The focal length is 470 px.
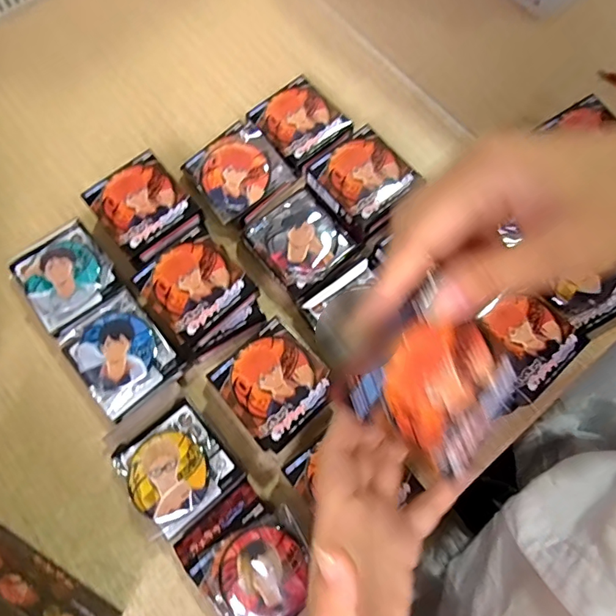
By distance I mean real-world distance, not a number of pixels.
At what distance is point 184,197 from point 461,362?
0.829ft

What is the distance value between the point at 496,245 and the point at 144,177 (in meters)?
0.286

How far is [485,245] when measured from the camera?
0.175m

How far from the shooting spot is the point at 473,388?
202mm

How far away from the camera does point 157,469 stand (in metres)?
0.315

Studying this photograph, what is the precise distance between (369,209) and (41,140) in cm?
30.5

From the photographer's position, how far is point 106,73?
1.470 feet

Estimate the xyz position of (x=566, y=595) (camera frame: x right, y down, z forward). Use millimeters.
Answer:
(124, 137, 225)

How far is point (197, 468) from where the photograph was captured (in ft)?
1.026

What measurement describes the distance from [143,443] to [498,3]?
521mm

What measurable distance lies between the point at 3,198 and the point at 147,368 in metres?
0.215

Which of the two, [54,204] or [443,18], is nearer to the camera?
[54,204]

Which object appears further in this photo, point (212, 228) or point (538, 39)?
point (538, 39)

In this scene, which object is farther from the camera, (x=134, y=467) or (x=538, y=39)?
(x=538, y=39)

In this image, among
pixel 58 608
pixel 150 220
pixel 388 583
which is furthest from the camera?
pixel 150 220

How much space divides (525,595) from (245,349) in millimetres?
218

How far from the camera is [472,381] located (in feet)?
0.662

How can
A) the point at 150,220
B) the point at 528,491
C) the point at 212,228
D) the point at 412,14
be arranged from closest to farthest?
the point at 528,491 < the point at 150,220 < the point at 212,228 < the point at 412,14

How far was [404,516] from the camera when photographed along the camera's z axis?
253mm

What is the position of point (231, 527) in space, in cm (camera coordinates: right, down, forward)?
(-5.1, 14.5, 31.2)

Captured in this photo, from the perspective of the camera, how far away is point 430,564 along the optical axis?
0.401 metres

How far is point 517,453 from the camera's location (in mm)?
449

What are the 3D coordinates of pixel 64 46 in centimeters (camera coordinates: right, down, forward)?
(-24.1, -25.9, 46.6)
